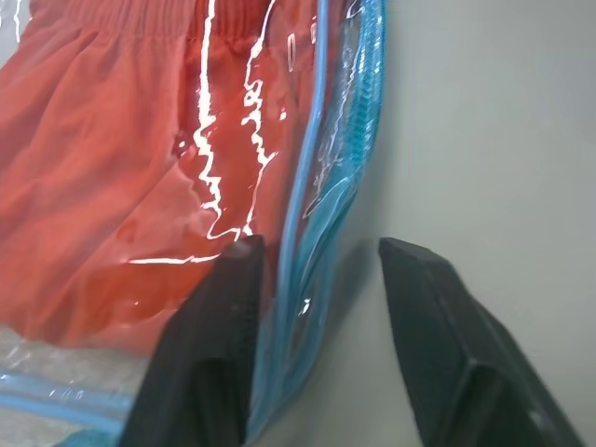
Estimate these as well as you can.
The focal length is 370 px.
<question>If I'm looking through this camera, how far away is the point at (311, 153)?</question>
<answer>10.6 cm.</answer>
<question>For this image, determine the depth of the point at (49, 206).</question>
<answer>12.8 cm.</answer>
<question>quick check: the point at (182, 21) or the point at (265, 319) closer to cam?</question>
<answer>The point at (265, 319).</answer>
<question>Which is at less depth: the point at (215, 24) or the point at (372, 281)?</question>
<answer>The point at (372, 281).</answer>
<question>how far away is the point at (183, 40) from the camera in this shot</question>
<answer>13.7 cm.</answer>
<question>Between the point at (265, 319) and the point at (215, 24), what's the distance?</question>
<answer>11.0 cm.</answer>
